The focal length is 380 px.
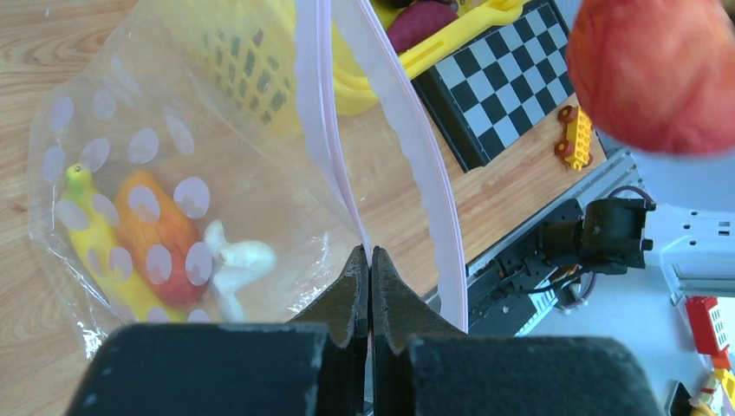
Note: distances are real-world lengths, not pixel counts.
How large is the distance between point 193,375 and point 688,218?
512mm

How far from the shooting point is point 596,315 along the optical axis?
1.948 feet

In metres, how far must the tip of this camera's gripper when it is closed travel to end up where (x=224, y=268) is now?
0.25

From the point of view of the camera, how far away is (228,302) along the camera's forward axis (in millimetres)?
350

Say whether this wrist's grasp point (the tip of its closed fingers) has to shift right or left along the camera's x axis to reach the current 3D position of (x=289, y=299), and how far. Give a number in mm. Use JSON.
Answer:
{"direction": "left", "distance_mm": 85}

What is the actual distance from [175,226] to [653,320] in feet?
2.54

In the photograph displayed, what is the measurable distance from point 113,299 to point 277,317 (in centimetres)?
14.2

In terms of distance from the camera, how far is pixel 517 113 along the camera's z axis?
1.706 ft

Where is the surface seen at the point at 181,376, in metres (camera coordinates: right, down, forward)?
(-0.016, 0.014, 0.031)

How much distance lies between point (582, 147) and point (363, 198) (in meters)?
0.39

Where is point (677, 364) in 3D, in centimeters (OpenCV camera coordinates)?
(55.2, 27.9, 67.5)

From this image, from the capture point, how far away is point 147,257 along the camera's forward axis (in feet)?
1.08

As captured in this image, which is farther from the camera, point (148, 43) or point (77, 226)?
point (148, 43)

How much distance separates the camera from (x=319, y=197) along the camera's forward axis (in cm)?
41.1

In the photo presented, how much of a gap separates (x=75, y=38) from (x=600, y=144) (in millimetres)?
754

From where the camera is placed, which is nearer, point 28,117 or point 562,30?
point 28,117

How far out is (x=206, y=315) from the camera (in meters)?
0.34

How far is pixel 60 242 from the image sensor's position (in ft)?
1.00

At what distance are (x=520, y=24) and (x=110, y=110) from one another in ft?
1.77

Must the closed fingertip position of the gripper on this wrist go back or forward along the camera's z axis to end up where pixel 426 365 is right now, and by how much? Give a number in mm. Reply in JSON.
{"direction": "back", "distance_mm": 115}

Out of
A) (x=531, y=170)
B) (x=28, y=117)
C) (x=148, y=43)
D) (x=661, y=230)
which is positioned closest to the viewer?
(x=28, y=117)

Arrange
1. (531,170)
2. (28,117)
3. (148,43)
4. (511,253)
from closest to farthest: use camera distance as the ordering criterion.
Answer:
1. (28,117)
2. (148,43)
3. (511,253)
4. (531,170)

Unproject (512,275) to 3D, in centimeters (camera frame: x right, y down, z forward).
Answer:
(18.8, 8.6, 50.7)

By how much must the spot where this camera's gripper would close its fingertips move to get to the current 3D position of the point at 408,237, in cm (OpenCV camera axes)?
(4.3, 1.4, 30.6)

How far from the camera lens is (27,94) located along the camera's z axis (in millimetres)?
308

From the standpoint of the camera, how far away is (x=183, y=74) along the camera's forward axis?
36.6 cm

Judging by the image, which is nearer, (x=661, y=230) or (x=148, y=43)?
(x=148, y=43)
